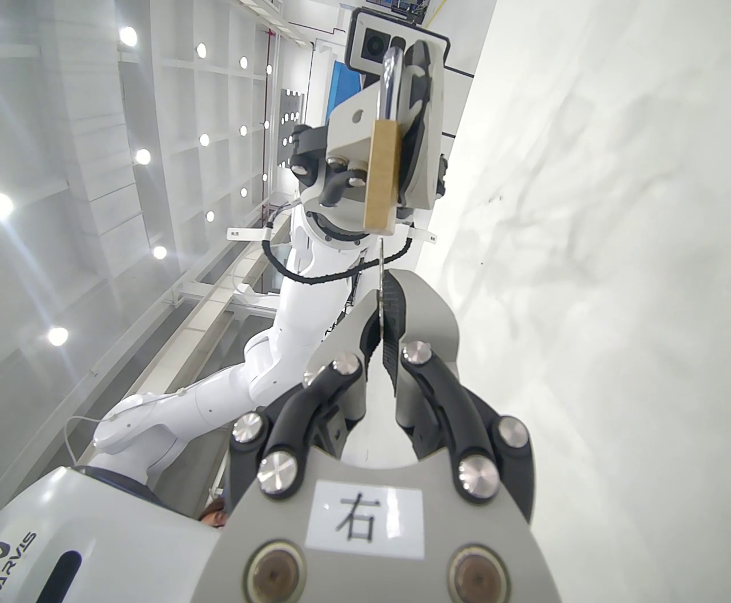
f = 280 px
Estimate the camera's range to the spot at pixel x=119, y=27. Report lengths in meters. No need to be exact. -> 2.78
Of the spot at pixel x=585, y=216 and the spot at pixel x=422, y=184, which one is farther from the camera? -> spot at pixel x=585, y=216
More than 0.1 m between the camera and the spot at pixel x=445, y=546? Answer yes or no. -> no
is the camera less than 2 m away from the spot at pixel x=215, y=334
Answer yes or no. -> no
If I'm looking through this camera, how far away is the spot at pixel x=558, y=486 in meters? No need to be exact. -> 0.16
